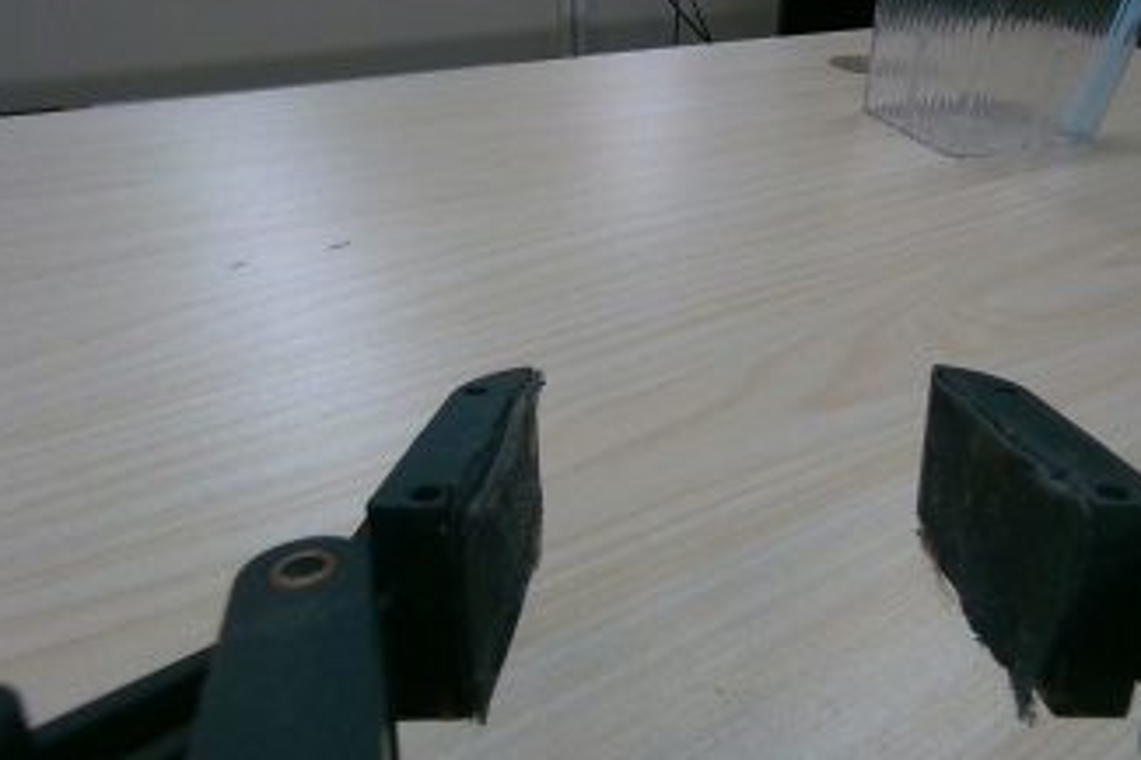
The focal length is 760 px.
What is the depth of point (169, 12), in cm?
118.3
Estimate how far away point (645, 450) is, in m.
0.192
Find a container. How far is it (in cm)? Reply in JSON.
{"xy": [995, 40], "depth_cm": 33.3}
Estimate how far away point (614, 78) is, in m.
0.444
